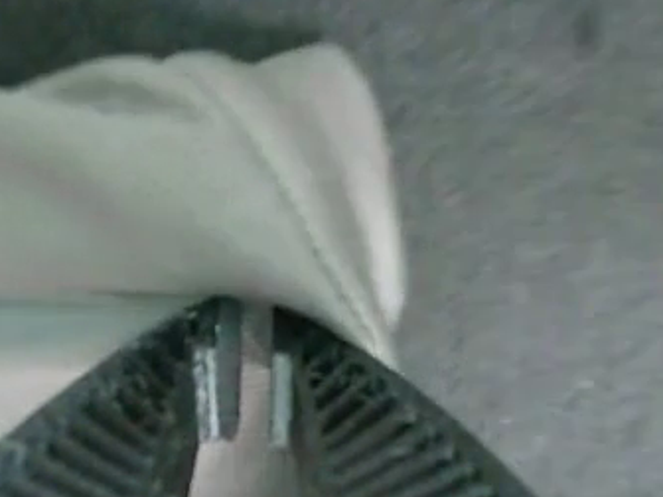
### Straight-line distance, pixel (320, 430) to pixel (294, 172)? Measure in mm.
40 millimetres.

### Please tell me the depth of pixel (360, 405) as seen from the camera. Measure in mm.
111 millimetres.

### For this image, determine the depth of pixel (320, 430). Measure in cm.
10.7 centimetres.

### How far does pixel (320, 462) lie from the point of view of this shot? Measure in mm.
101 millimetres.

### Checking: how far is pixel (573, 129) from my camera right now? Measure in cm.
14.3 centimetres.

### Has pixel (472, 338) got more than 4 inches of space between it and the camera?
Yes.

